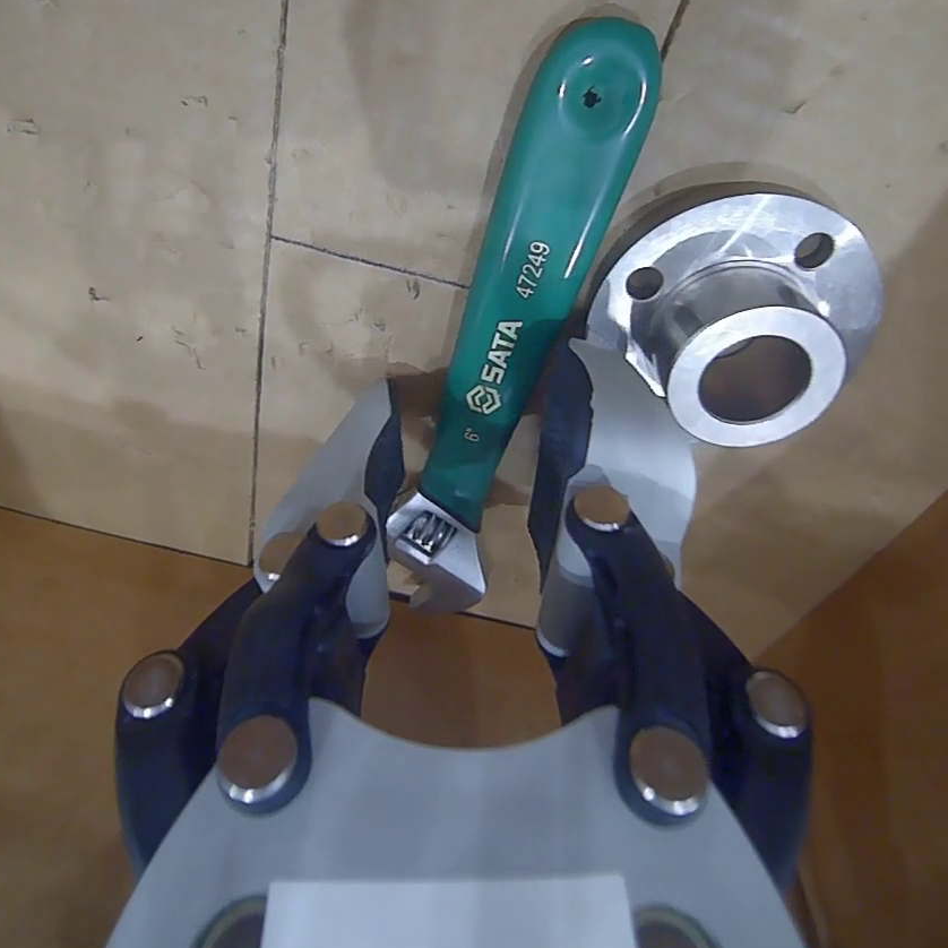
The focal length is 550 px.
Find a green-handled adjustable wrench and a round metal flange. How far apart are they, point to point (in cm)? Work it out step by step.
Green-handled adjustable wrench: pixel (588, 111), depth ~ 8.7 cm
Round metal flange: pixel (744, 310), depth ~ 9.0 cm
Gap across the image ~ 4.2 cm
Depth gap = 9.0 - 8.7 = 0.3 cm
Straight-line distance = sqrt(gap across the image**2 + depth gap**2) = sqrt(4.2**2 + 0.3**2) = 4.2 cm
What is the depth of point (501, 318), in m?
0.110
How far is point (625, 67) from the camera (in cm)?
8.3
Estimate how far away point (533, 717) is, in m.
0.161
